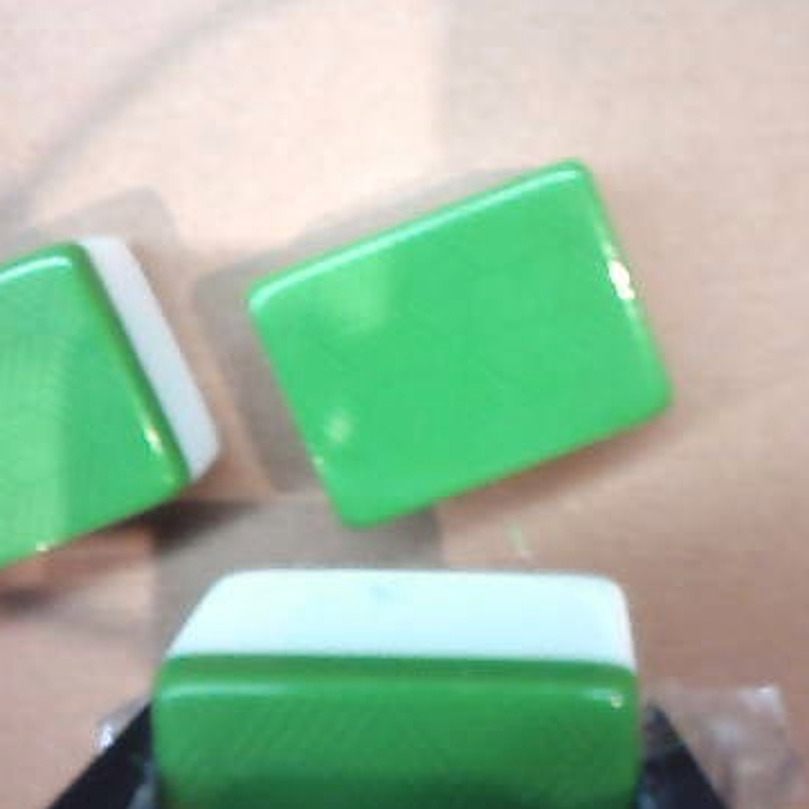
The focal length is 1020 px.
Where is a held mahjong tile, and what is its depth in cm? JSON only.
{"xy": [398, 720], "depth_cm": 8.4}
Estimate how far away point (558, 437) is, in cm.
12.2
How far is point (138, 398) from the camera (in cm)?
12.0
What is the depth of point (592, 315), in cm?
12.1
